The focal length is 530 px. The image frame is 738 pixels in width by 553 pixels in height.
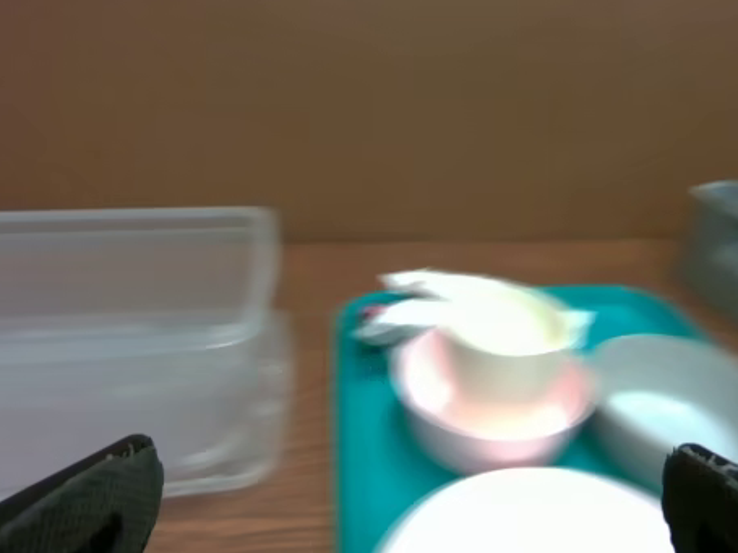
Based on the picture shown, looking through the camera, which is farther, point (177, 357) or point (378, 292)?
point (378, 292)

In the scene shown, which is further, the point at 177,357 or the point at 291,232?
the point at 291,232

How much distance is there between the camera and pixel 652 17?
533 millimetres

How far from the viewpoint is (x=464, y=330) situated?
0.985 ft

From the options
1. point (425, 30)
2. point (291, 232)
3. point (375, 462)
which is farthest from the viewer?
point (291, 232)

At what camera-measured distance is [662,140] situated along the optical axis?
599 mm

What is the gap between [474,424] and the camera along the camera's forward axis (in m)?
0.303

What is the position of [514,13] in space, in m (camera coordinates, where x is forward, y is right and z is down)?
(0.521, 0.148, -0.266)

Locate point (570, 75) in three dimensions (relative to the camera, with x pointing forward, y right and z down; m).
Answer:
(0.554, 0.219, -0.219)

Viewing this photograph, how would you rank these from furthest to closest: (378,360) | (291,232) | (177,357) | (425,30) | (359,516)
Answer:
(291,232) → (425,30) → (378,360) → (359,516) → (177,357)

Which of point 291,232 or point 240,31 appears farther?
point 291,232

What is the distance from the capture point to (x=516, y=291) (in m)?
0.331

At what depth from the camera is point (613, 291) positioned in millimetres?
491

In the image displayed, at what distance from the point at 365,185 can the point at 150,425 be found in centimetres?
37.1

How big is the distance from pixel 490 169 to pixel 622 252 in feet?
0.627

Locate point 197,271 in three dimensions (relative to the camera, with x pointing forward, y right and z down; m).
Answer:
(0.446, -0.139, -0.004)

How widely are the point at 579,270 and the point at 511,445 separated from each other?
34.3 centimetres

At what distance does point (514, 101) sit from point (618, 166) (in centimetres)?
16.0

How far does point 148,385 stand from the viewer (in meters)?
0.278

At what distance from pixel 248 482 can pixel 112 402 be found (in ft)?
0.290

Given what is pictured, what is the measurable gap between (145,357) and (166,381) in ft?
0.067

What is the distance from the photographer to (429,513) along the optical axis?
269 mm

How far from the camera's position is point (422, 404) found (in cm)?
30.7
